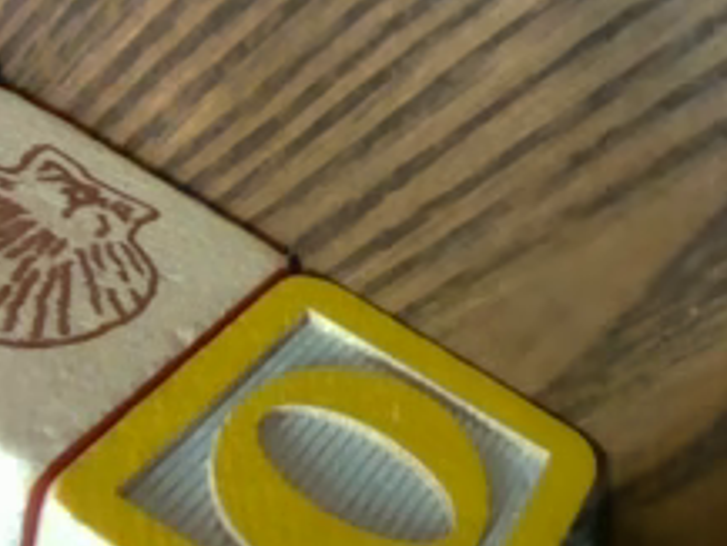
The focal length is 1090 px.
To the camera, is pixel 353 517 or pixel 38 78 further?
pixel 38 78

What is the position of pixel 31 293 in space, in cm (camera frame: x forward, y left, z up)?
(8.6, 2.3, -0.1)

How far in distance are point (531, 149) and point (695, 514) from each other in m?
0.034

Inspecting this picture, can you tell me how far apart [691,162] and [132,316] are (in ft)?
0.141

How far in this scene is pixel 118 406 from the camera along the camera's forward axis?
81 millimetres

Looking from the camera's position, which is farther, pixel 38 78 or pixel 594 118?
pixel 38 78

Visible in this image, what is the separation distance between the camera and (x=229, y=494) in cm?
7.8

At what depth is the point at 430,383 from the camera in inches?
3.48

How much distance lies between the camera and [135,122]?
0.322ft

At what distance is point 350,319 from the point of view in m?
0.092

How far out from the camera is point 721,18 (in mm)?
68

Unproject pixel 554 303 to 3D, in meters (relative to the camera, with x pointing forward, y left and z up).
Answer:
(0.085, -0.015, -0.002)

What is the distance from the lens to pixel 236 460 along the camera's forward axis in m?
0.080

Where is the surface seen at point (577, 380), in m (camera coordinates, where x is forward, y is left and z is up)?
(0.088, -0.018, -0.009)

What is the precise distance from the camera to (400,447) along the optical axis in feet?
0.274

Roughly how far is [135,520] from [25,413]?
0.011m

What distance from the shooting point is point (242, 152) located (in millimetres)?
94

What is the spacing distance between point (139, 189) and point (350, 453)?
0.099 ft
